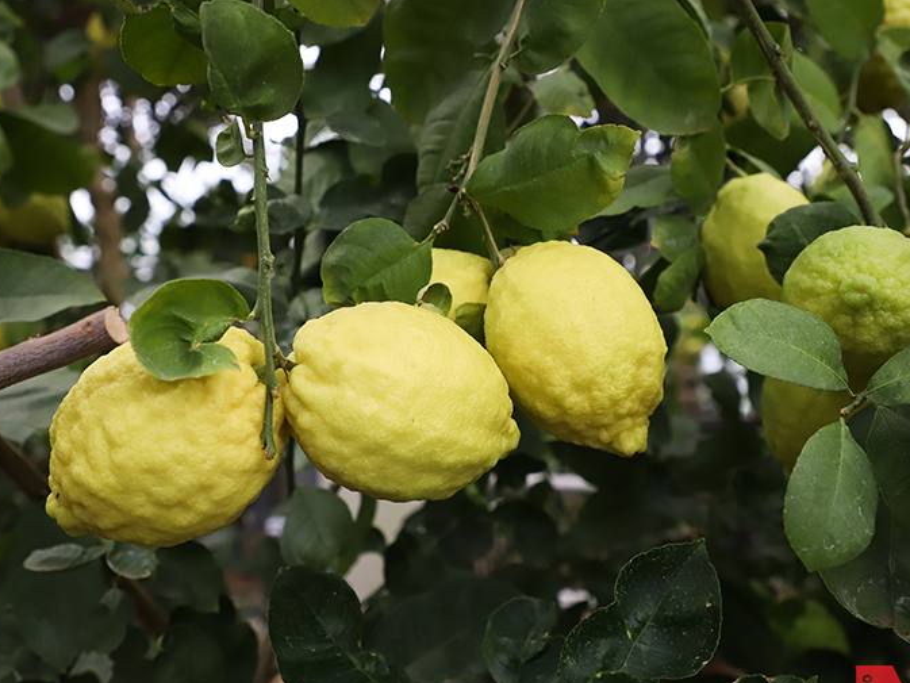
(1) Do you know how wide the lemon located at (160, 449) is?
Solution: About 7.8 cm
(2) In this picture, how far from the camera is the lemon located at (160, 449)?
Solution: About 36.9 cm
